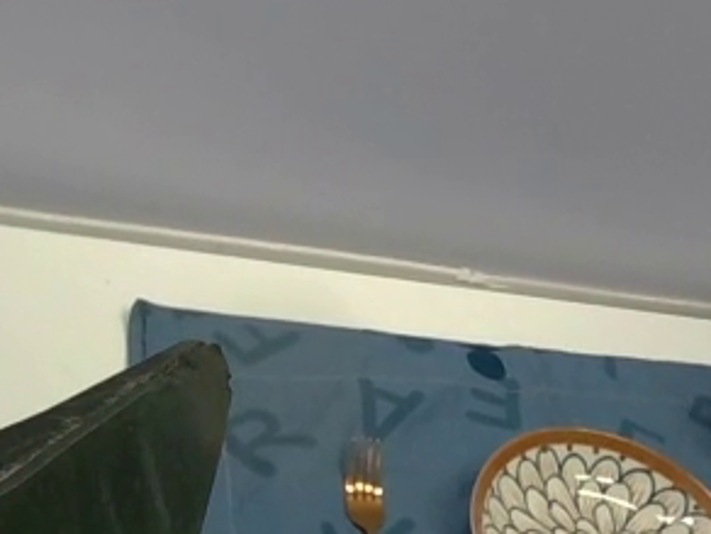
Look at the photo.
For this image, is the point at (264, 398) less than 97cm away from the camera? Yes
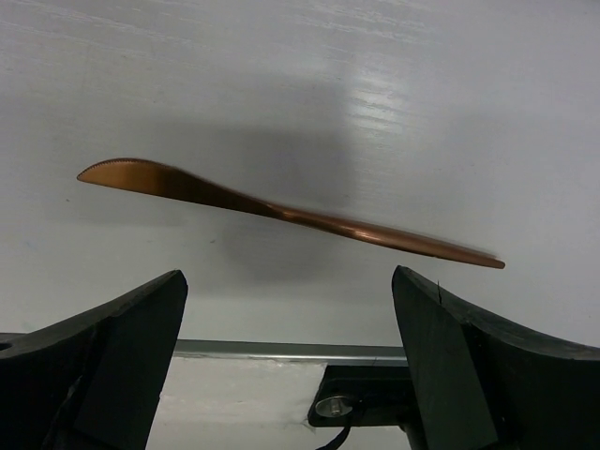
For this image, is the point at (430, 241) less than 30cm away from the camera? Yes
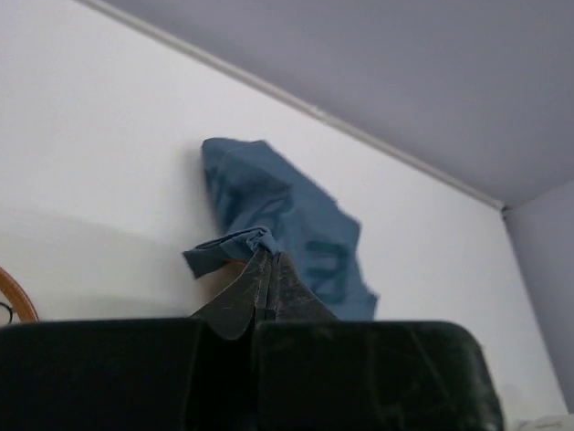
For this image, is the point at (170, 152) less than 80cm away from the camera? Yes
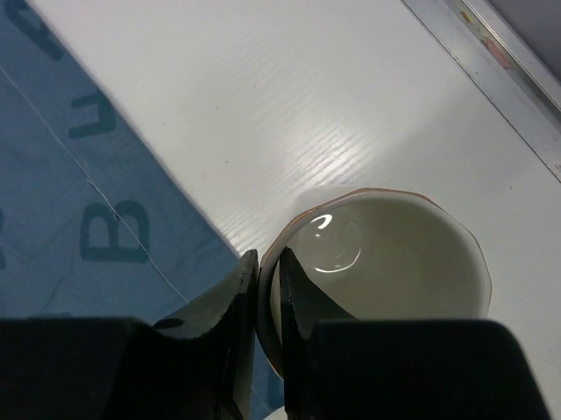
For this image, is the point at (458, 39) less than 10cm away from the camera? No
